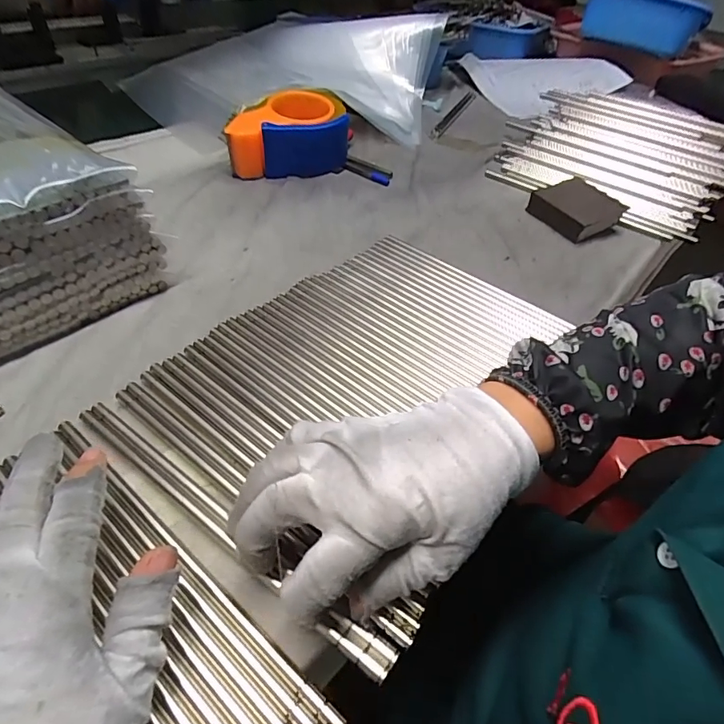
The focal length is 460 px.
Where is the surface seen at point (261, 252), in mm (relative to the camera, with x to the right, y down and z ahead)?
(-93, -102, 430)

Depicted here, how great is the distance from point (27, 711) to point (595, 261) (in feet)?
1.730

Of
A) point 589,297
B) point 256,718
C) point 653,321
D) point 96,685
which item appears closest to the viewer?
point 96,685

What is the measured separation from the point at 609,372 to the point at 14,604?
285mm

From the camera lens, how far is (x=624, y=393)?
0.243m

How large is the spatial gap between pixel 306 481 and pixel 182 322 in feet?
0.691

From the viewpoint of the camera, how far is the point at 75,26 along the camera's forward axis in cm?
72.8

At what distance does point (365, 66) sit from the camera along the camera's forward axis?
0.662m

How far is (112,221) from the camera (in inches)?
12.77

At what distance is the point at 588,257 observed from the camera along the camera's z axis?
483mm

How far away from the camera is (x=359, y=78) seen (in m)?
0.643

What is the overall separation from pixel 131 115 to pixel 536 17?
0.799 m

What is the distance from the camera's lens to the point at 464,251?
46.1 centimetres

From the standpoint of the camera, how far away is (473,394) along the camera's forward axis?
0.244 metres

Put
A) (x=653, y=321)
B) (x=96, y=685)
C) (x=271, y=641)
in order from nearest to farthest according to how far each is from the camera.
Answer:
(x=96, y=685)
(x=271, y=641)
(x=653, y=321)

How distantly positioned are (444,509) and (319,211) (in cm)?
37.5

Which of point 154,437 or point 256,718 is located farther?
point 154,437

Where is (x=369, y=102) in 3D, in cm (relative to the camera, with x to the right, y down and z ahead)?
(1.0, -34.7, 62.1)

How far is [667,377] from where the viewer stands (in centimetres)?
24.6

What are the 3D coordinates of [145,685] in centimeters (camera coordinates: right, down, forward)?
(-8.2, 12.2, 17.5)

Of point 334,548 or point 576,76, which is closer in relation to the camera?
point 334,548

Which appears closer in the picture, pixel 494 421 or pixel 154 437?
pixel 494 421

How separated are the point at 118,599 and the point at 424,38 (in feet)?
2.559
